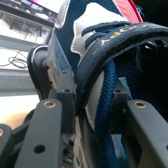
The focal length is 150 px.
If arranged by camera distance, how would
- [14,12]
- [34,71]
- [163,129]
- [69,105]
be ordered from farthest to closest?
1. [14,12]
2. [34,71]
3. [69,105]
4. [163,129]

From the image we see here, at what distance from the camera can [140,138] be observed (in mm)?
62

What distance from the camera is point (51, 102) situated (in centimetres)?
7.9

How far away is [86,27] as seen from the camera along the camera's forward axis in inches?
5.13

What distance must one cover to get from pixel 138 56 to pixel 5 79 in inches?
68.89

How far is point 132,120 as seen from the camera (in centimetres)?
7.0

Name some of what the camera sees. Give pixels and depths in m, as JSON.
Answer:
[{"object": "strap", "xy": [123, 33], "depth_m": 0.091}, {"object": "collar wall", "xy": [105, 99], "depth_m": 0.083}]

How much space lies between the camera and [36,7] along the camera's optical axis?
1608 mm

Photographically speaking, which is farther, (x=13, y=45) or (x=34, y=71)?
(x=13, y=45)

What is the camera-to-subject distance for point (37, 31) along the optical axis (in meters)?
2.111

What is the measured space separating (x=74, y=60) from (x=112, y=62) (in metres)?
0.046

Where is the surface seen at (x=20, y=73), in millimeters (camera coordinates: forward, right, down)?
(1883, -813, -138)

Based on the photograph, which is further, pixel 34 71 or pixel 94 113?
pixel 34 71

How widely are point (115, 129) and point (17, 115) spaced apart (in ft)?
1.449

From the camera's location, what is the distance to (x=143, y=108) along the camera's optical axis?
0.243 feet

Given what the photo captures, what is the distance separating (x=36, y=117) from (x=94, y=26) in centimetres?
9.0

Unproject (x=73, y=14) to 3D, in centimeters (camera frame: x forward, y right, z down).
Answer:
(15.8, -1.1, -7.3)

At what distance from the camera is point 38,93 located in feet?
1.106
